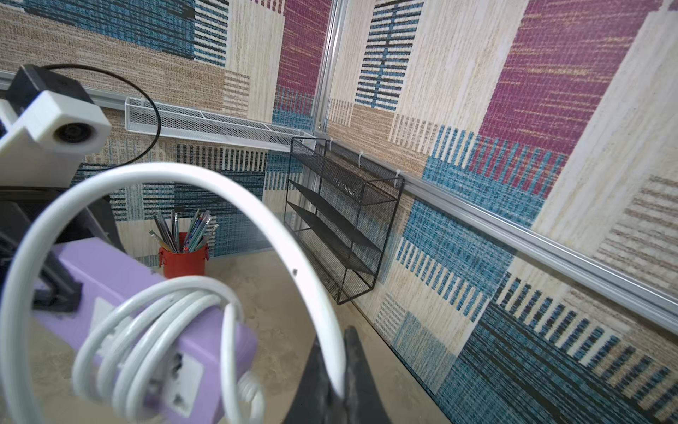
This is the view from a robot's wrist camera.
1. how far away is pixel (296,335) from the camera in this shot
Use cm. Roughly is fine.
~57 centimeters.
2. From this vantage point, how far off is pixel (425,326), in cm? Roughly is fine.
~55 centimeters.
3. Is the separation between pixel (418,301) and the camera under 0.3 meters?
No.
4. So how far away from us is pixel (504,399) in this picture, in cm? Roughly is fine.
~42 centimeters.
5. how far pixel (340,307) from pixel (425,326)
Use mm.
~234 millimeters.
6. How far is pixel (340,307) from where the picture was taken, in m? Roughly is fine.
~0.68 meters.
